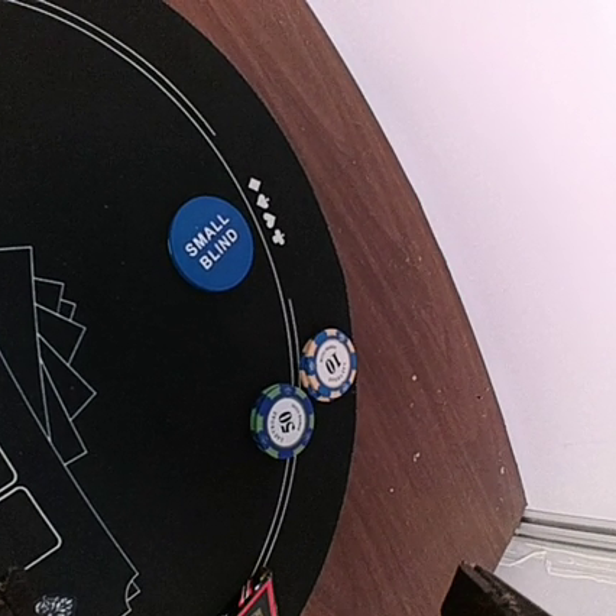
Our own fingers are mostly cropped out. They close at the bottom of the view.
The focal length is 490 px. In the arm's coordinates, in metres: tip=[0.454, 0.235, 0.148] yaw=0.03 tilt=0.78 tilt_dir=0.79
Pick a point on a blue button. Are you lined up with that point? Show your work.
Blue button: at (211, 245)
Going straight down, the gripper lands at: (70, 494)
Offset right in the picture ≈ 0.069 m
Offset up in the picture ≈ 0.116 m
Picture right, in the arm's axes = (cos(yaw), sin(yaw)) = (cos(0.03), sin(0.03)) = (1.000, 0.030)
Picture up, in the arm's axes = (-sin(yaw), cos(yaw)) = (-0.030, 1.000)
Move = offset right * picture right + offset up * picture up = 0.069 * (1.000, 0.030) + 0.116 * (-0.030, 1.000) = (0.066, 0.118) m
Target = tip + move = (0.454, 0.235) + (0.066, 0.118) = (0.520, 0.353) m
Length of the move = sqrt(0.066^2 + 0.118^2) = 0.135 m
Lined up (within 0.02 m)? 0.135 >= 0.02, so no
